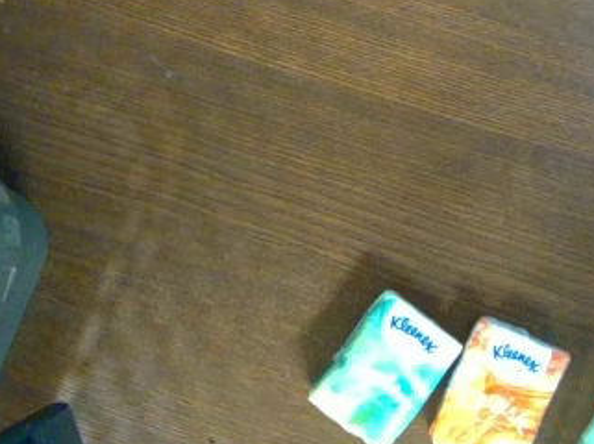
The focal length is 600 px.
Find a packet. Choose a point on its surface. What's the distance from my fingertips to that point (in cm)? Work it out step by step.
Where the fingertips would meet: at (377, 434), depth ≈ 9.5 cm
Packet: at (395, 357), depth ≈ 32.9 cm
Forward = object depth − fingertip depth = 32.9 − 9.5 = 23.4 cm
Right of the fingertips ≈ 0.7 cm
Down from the fingertips ≈ 4.1 cm
Straight-line distance = √(forward² + right² + down²) = √(23.4² + 0.7² + 4.1²) = 23.8 cm
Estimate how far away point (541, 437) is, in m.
0.350
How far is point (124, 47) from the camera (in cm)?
38.2
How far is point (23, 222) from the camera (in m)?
0.339
